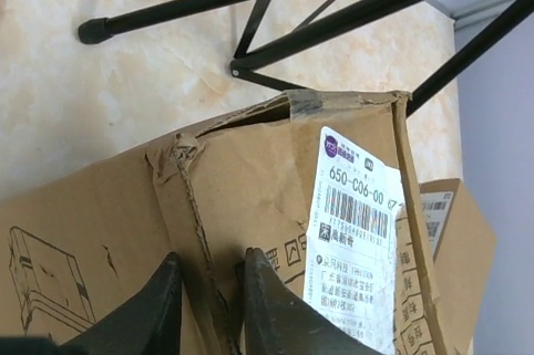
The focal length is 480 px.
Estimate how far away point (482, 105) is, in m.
0.83
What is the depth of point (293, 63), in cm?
54.4
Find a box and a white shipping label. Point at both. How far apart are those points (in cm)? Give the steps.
Box: pixel (457, 225), depth ≈ 55.5 cm
White shipping label: pixel (437, 200), depth ≈ 57.0 cm
Gap in the image plane ≈ 3.3 cm
Depth gap = 57.0 - 55.5 = 1.5 cm
Distance = sqrt(gap in the image plane^2 + depth gap^2) = sqrt(3.3^2 + 1.5^2) = 3.6 cm
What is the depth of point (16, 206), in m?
0.22
